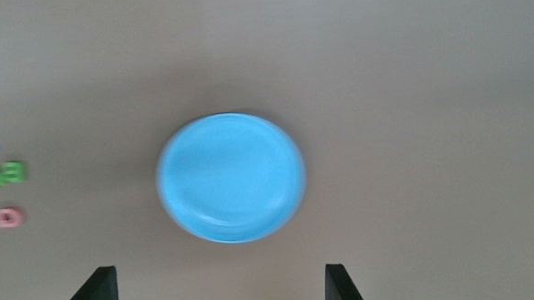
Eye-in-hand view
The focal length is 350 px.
Tell me how much farther the gripper must advance to line up with the blue plate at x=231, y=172. (in cm) -> 34.9 cm
